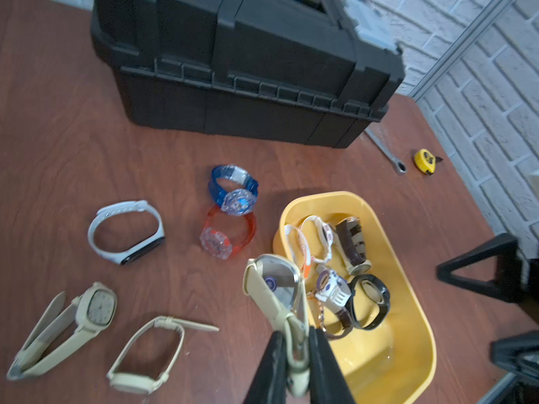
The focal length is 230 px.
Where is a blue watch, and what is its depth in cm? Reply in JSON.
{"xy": [238, 201], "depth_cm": 28.1}
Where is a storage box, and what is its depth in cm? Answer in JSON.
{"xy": [264, 69], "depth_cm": 27.7}
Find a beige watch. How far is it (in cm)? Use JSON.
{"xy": [92, 309], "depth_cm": 19.4}
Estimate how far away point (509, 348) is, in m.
0.152
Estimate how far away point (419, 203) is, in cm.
51.6
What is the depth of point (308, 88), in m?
0.317
